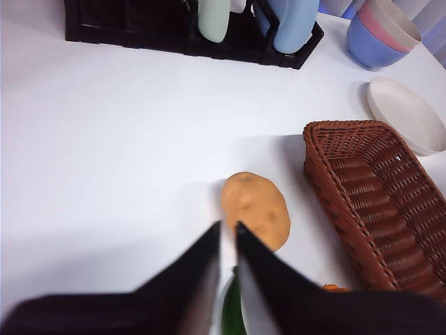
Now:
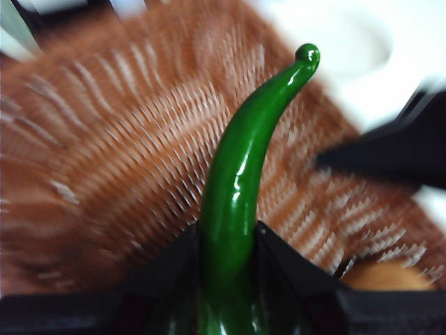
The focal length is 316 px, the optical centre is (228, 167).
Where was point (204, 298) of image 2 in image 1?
moved
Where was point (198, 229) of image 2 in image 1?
on the gripper
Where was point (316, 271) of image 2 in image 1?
on the gripper
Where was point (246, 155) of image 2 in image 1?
out of view
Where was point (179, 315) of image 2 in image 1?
on the gripper
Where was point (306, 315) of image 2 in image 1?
on the gripper
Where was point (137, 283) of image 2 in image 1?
on the gripper
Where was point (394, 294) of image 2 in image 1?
on the gripper
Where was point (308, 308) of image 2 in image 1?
on the gripper
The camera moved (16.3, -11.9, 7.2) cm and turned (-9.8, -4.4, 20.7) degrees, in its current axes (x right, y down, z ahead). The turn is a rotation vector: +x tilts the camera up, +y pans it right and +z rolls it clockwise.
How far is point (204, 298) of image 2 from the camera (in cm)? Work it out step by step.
Match in image 1: it moved, so can't triangulate
Estimated depth ≈ 11.1 cm
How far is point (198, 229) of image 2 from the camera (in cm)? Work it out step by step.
Match in image 1: it moves with the camera, so can't triangulate
Estimated depth ≈ 12.1 cm
